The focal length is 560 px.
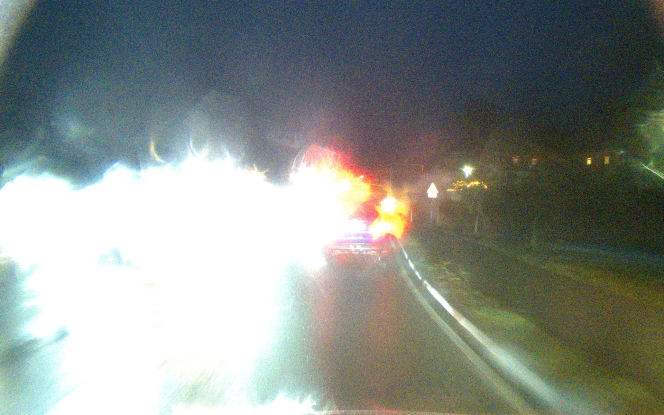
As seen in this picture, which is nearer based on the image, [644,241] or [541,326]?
[541,326]

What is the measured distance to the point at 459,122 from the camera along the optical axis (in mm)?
41650

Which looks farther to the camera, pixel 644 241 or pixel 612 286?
pixel 644 241

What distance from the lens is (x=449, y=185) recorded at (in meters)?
42.2

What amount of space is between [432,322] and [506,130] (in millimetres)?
18243

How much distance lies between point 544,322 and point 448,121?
119 ft

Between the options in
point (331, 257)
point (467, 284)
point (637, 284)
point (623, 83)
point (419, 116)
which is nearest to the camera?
point (467, 284)

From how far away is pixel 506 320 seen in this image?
6.79 meters

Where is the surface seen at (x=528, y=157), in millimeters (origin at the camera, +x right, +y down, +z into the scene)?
(7902, -1817, 23083)

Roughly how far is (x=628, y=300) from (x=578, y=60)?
523 cm

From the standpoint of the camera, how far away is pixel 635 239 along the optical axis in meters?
33.6

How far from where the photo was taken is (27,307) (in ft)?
25.7

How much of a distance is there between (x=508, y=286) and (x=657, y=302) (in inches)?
95.4

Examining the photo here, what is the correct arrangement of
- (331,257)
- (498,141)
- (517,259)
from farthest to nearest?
(498,141)
(517,259)
(331,257)

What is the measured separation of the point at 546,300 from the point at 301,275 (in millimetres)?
5231

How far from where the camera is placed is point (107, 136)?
22381 mm

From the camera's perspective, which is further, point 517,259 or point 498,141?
point 498,141

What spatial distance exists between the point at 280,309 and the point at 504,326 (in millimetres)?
3160

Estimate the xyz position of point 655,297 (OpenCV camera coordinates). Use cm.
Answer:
(507, 142, 890)

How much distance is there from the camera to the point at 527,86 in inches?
910

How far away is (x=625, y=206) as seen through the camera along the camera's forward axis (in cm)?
3491

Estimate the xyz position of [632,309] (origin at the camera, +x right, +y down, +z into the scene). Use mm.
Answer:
(4183, 1422, 7932)

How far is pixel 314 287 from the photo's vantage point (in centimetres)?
1039
